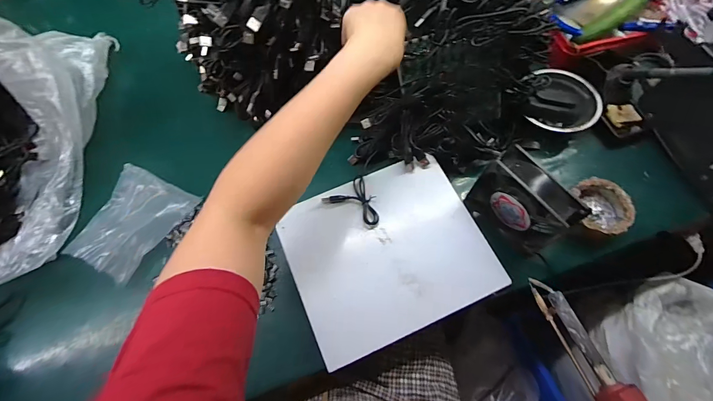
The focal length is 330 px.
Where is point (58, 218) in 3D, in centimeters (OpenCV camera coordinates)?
(-41.5, 2.6, 46.0)

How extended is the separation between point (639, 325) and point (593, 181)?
0.441m

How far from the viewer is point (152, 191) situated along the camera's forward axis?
0.485m

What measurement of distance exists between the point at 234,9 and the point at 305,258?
0.314m

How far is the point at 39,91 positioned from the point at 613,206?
83.2 centimetres

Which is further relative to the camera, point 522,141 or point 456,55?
point 522,141

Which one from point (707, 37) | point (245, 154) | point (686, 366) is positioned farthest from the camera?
point (686, 366)

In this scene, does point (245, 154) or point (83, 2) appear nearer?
point (245, 154)

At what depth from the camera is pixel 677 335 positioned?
2.316 ft

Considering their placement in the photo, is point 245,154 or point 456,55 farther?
point 456,55

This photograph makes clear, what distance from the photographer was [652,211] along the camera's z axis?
0.502 metres

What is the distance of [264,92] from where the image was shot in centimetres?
45.8

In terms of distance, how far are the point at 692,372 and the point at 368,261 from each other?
76.6cm

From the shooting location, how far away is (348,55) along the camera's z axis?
332 millimetres

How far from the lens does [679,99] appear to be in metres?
0.494

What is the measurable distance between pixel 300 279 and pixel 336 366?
113 millimetres

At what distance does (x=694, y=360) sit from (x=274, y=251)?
2.867 feet

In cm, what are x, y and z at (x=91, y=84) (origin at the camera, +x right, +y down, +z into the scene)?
(-44.7, -19.6, 55.6)

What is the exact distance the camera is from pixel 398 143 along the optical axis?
484 mm

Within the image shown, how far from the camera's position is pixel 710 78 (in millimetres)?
455

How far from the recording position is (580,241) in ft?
1.614

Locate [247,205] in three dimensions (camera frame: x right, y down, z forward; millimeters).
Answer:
(-93, 4, 281)

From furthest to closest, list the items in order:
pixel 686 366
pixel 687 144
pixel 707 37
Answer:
pixel 686 366 → pixel 687 144 → pixel 707 37
